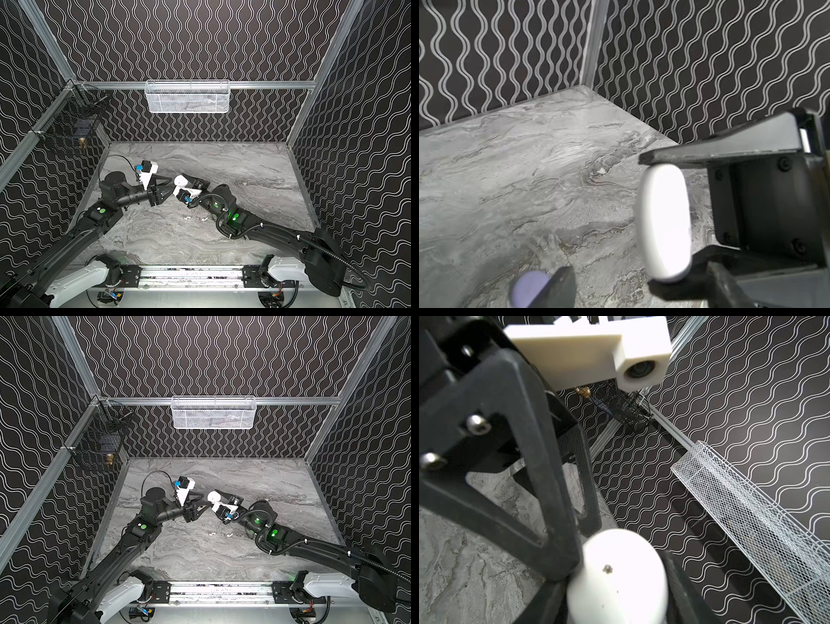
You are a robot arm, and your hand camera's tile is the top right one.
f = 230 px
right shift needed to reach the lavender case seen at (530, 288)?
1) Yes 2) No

2

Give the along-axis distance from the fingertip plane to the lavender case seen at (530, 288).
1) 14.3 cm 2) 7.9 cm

1

